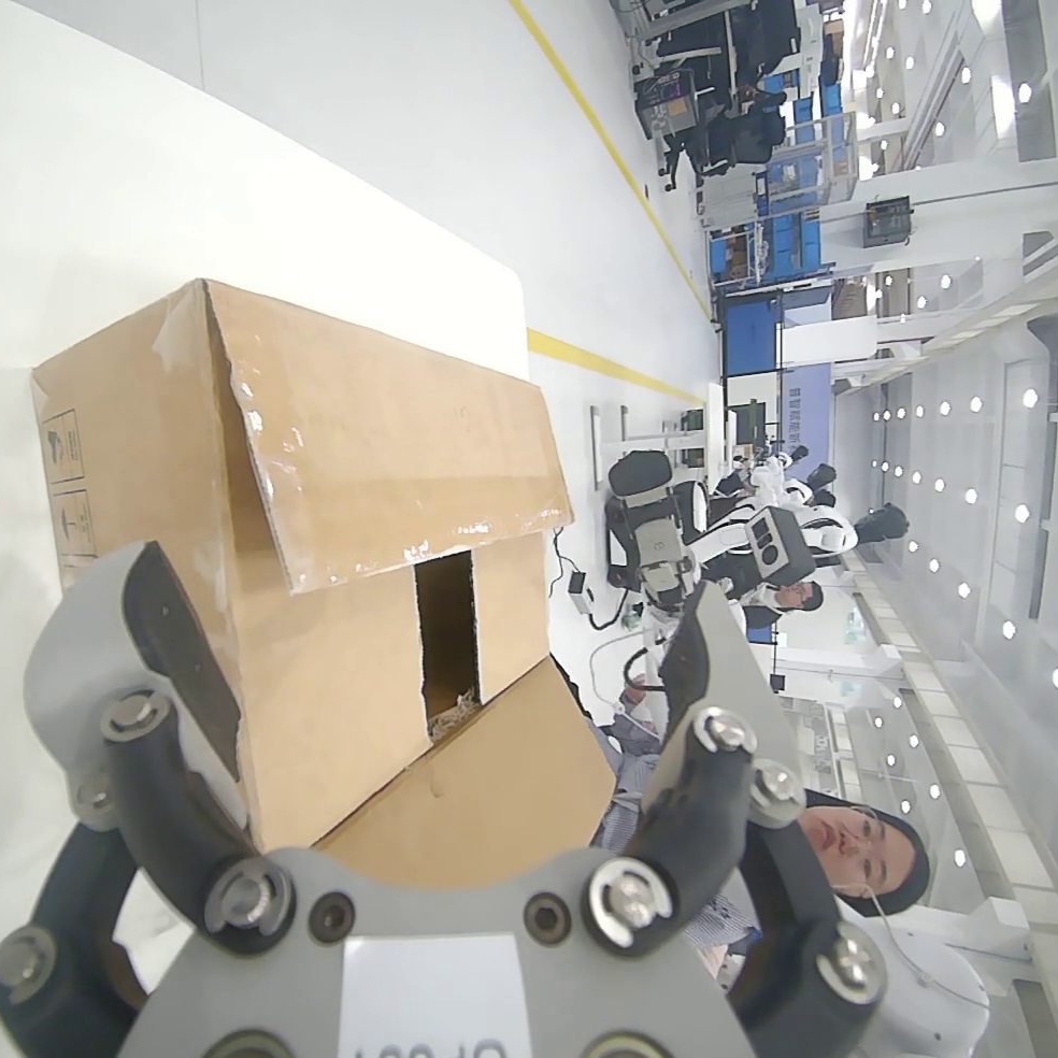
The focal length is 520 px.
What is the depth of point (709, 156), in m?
4.718
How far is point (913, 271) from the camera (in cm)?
578.4
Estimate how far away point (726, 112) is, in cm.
436.0
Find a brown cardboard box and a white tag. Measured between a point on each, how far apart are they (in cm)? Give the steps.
Brown cardboard box: pixel (351, 498), depth ≈ 21.7 cm
White tag: pixel (437, 1054), depth ≈ 4.6 cm
Gap in the image plane ≈ 8.4 cm
Depth gap = 21.7 − 4.6 = 17.1 cm
Distance = √(gap in the image plane² + depth gap²) = √(8.4² + 17.1²) = 19.1 cm
